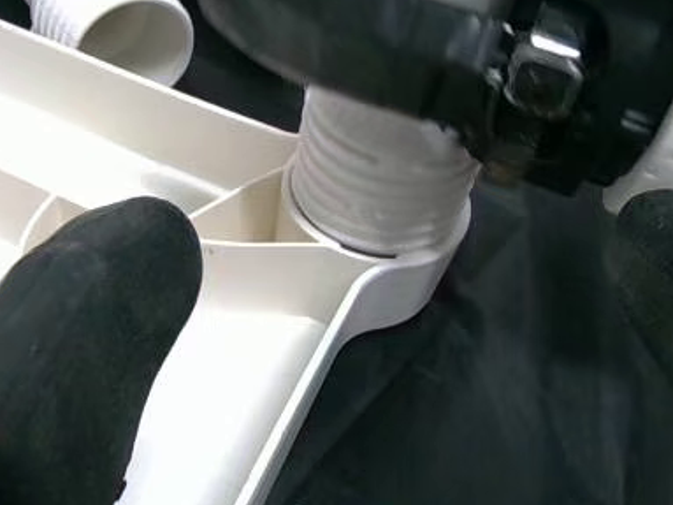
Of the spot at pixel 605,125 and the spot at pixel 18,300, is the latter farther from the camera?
No
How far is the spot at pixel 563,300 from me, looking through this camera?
20.7 cm
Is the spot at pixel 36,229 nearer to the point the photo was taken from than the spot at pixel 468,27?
No
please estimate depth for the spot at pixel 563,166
14.6 cm
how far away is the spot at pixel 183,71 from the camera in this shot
25.3 cm
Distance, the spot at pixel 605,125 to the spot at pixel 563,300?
8.3 cm
